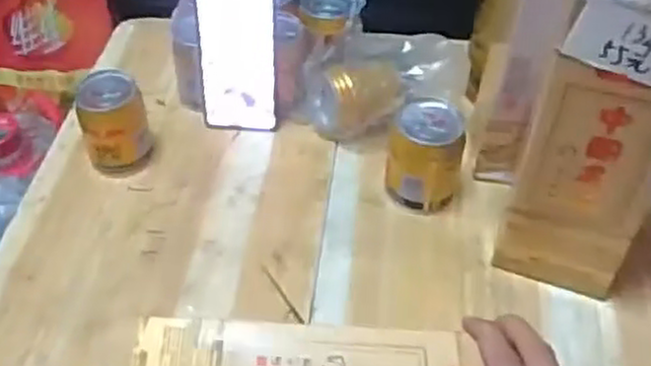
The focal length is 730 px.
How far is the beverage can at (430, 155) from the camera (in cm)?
65.6
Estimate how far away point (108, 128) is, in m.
0.682
